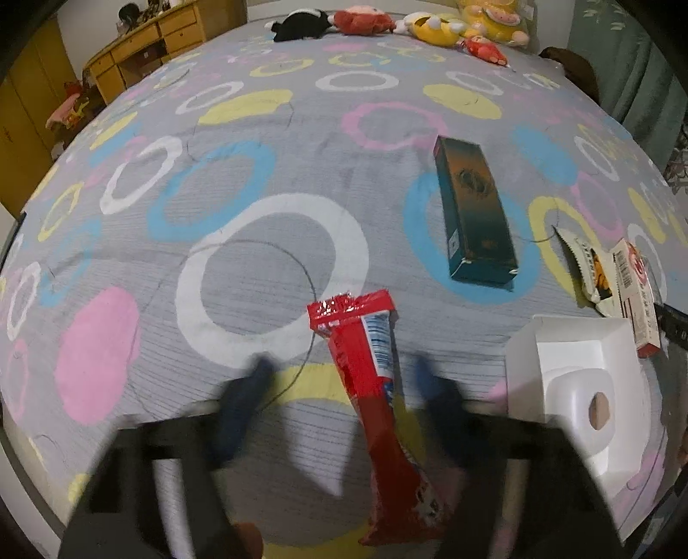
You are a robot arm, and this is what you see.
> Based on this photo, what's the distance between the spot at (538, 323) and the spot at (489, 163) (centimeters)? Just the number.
15.3
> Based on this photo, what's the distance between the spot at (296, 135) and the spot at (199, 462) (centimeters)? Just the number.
22.8
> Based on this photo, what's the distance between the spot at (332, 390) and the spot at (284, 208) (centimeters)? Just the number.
11.0
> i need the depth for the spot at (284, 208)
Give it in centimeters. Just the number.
15.6
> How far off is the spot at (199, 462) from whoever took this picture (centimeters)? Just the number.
4.8
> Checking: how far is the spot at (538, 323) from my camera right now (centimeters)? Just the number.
9.8
